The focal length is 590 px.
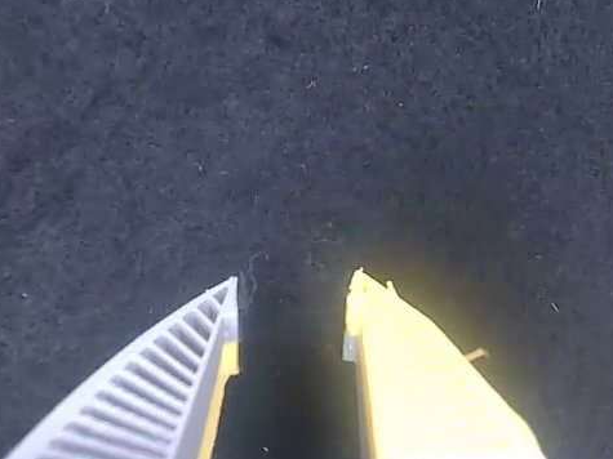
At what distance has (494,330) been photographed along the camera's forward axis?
0.164 meters

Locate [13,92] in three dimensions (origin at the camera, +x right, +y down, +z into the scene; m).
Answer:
(-0.064, -0.030, 0.127)

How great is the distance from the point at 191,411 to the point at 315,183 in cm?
7.1

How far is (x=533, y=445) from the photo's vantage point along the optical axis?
86 millimetres

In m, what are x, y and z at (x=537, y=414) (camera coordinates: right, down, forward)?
(0.065, 0.052, 0.169)

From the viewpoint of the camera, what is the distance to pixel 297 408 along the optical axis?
0.147 metres

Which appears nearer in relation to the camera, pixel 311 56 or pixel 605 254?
pixel 311 56

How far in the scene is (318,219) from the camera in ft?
0.485

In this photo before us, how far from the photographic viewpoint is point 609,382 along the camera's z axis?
0.576 feet

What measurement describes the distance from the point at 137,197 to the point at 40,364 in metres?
0.042

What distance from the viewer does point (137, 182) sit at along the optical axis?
0.135 metres

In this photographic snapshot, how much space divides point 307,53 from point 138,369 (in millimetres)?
87

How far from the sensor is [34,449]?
8.2 centimetres

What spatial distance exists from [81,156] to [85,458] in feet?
0.237

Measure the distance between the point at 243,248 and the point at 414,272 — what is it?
47 millimetres

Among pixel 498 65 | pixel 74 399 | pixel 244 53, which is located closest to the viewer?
pixel 74 399

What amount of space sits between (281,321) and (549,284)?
7.9cm

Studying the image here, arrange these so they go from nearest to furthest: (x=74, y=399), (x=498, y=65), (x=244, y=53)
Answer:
(x=74, y=399) → (x=244, y=53) → (x=498, y=65)

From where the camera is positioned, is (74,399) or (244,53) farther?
(244,53)

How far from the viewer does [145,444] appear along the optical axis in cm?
8.5

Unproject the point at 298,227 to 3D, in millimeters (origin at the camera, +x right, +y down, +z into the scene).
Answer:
(-2, 0, 146)

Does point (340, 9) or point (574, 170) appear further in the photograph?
point (574, 170)

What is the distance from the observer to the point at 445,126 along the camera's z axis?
158 millimetres
